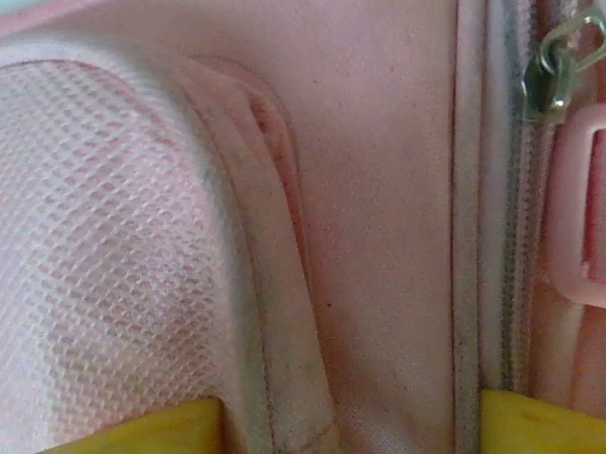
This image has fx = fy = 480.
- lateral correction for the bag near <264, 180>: left
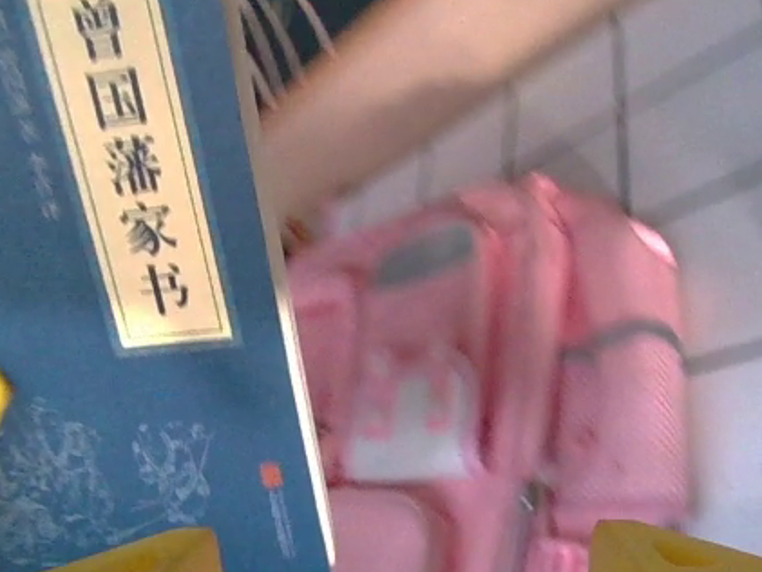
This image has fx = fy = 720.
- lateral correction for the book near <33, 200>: left
